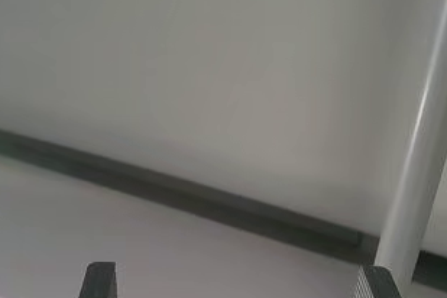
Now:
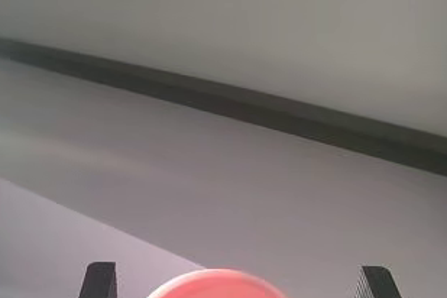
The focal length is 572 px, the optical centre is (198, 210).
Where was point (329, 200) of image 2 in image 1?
[220, 277]
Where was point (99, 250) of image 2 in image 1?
out of view
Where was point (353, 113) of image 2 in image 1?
[244, 196]
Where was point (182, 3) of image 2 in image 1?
[88, 87]
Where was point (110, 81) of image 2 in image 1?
[14, 154]
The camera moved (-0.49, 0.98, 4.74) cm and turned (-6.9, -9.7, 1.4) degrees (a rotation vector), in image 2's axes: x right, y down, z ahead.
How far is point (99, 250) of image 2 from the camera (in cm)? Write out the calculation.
In image 1: out of view, so can't triangulate
Estimated depth ≈ 91.9 cm
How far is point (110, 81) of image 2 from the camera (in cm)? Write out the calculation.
In image 1: (14, 154)
Lens distortion: small
With the camera's turn undone = (14, 154) rotated by (6.9, 9.7, -1.4) degrees = (112, 90)
Disparity in y = 90 - 81 = 9 px, too small to triangulate
Estimated depth ≈ 125.0 cm
